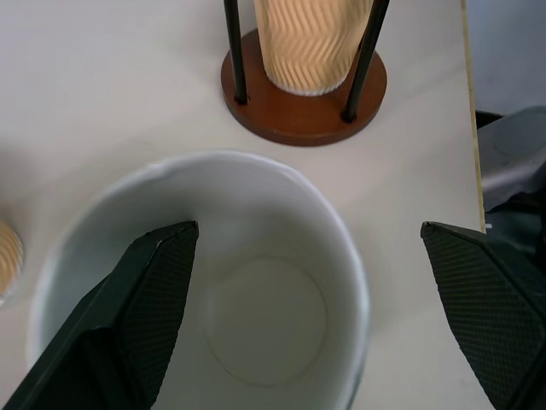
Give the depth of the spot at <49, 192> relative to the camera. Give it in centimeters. about 20.3 cm
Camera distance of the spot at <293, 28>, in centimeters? about 17.5 cm
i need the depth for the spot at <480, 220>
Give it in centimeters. about 19.2 cm
